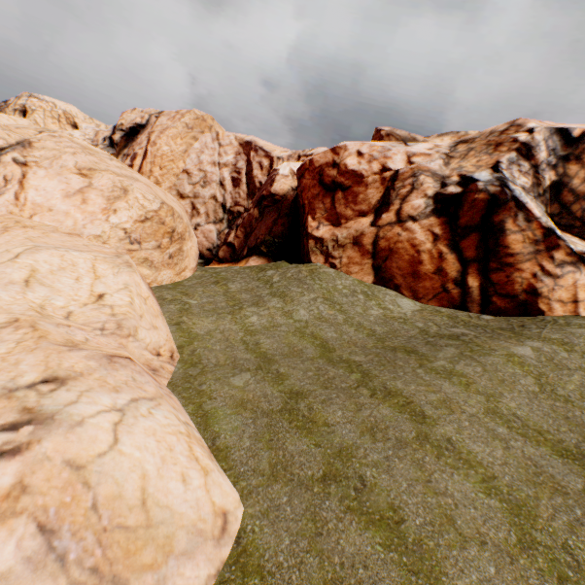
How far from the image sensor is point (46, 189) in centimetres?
2081

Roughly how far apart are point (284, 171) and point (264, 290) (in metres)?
19.4

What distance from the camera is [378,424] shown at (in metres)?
9.85

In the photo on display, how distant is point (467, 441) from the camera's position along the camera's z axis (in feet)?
30.4

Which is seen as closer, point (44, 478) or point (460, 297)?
point (44, 478)

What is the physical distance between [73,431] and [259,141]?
179 ft

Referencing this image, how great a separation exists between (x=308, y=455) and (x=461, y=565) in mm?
3916

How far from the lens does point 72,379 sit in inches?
285

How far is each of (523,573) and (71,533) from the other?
8.23 metres

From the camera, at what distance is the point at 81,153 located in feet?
78.5

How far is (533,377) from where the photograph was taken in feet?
41.0

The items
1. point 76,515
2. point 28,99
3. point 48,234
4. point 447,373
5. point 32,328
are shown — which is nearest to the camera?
point 76,515

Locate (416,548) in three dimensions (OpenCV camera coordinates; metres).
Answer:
(2.51, 5.18, 6.37)

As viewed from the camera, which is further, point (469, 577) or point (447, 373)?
point (447, 373)

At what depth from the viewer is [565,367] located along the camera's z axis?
13067 millimetres

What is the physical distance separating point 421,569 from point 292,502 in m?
2.83

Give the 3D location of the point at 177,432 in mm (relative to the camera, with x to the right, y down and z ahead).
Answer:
(-2861, 3481, 7774)

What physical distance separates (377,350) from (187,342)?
931 centimetres

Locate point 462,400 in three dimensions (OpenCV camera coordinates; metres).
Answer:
(5.99, 3.82, 11.04)

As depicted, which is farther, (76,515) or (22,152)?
(22,152)

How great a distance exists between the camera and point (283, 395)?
37.6 ft

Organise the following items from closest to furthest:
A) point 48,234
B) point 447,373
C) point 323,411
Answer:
point 323,411 < point 447,373 < point 48,234

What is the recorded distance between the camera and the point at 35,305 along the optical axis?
10.3 m
